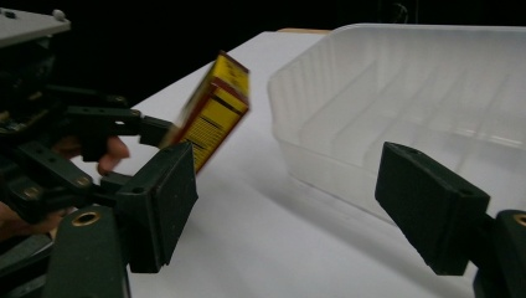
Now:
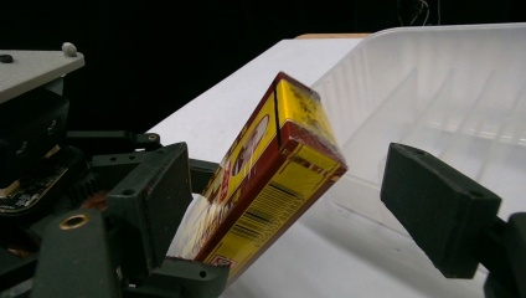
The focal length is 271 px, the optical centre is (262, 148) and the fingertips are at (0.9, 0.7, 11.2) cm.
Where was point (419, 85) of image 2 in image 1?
[379, 76]
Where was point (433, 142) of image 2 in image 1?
[384, 127]
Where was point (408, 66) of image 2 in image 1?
[370, 58]
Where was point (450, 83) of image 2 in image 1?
[405, 76]
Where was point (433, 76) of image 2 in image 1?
[390, 69]
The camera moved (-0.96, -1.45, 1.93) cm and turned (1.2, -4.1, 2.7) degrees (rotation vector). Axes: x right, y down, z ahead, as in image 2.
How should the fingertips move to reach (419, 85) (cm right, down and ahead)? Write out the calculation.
Same point in image 1: (379, 76)
Lens distortion: small
With the camera's turn undone = (379, 76) rotated by (-1.2, 4.1, -2.7) degrees = (398, 74)
Disparity in x = 398 − 419 = -21 px
Pixels from centre = 398 − 262 = 136 px
Depth = (focal length × move right − pixels from centre × move ahead) / disparity = (271 × (-0.96) − 136 × 1.93) / (-21) = (-260.16 − 262.48) / (-21) = -522.64 / (-21) = 24.9 cm
Right of the camera ≈ 14.6 cm
Down from the camera ≈ -5.9 cm
From the fingertips = (right, down, depth) − fingertips = (14.6, -5.9, 24.9) − (0.9, 0.7, 11.2) = (13.7, -6.6, 13.7) cm
Between the fingers? no
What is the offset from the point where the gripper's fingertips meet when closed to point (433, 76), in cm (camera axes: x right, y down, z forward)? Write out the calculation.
Same point in image 1: (390, 69)
Lens distortion: small
With the camera's turn undone = (390, 69) rotated by (-1.2, 4.1, -2.7) degrees = (410, 66)
Disparity in x = 410 − 433 = -23 px
Pixels from centre = 410 − 262 = 148 px
Depth = (focal length × move right − pixels from centre × move ahead) / disparity = (271 × (-0.96) − 148 × 1.93) / (-23) = (-260.16 − 285.64) / (-23) = -545.8 / (-23) = 23.7 cm
Right of the camera ≈ 15.1 cm
Down from the camera ≈ -6.4 cm
From the fingertips = (right, down, depth) − fingertips = (15.1, -6.4, 23.7) − (0.9, 0.7, 11.2) = (14.2, -7.1, 12.5) cm
Between the fingers? no
